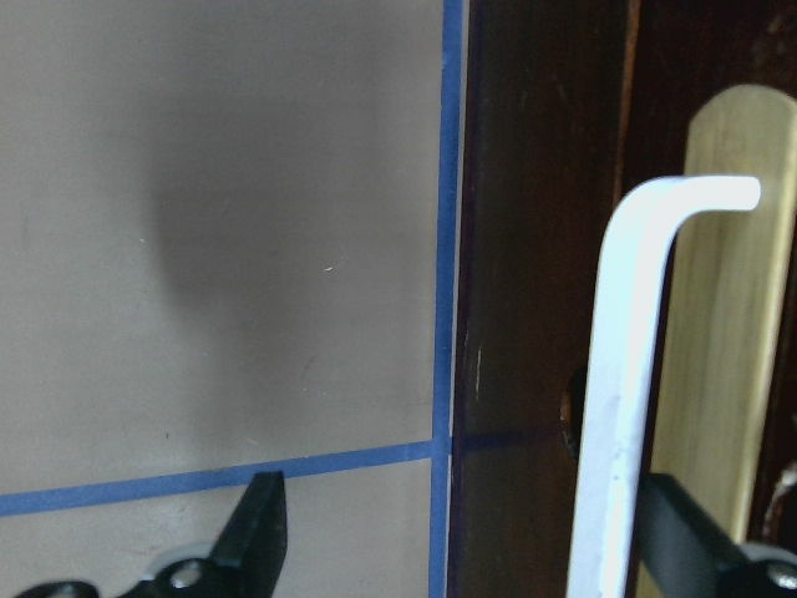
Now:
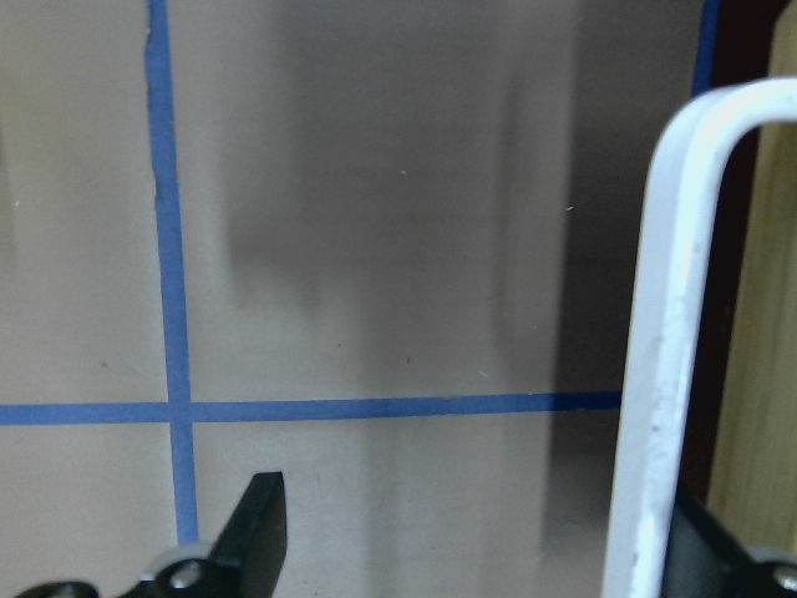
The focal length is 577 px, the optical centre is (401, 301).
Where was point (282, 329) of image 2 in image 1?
[10, 413]
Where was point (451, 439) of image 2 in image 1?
[222, 512]
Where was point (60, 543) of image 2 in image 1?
out of view
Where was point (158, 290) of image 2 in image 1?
out of view
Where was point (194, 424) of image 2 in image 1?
out of view
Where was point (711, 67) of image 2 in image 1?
[454, 131]
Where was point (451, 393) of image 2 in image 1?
[217, 464]
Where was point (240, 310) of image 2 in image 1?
out of view
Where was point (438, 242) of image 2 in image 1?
[187, 310]
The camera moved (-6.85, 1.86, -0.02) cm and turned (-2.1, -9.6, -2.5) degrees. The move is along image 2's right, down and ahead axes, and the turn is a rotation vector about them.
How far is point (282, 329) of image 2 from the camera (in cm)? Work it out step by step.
In image 1: (10, 413)
Lens distortion: small
Corrected for the turn = (10, 413) rotated by (2.1, 9.6, 2.5) degrees = (136, 369)
Parallax in x = 136 - 282 = -146 px
Pixels from centre = 136 - 401 = -265 px
Depth = (focal length · move right - pixels from centre · move ahead) / parallax = (577 · (-6.85) - (-265) · (-0.02)) / (-146) = (-3952.45 - 5.3) / (-146) = -3957.75 / (-146) = 27.1 cm
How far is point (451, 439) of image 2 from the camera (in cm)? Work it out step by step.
In image 1: (222, 512)
Lens distortion: small
Corrected for the turn = (222, 512) rotated by (2.1, 9.6, 2.5) degrees = (317, 475)
Parallax in x = 317 - 451 = -134 px
Pixels from centre = 317 - 401 = -84 px
Depth = (focal length · move right - pixels from centre · move ahead) / parallax = (577 · (-6.85) - (-84) · (-0.02)) / (-134) = (-3952.45 - 1.68) / (-134) = -3954.13 / (-134) = 29.5 cm
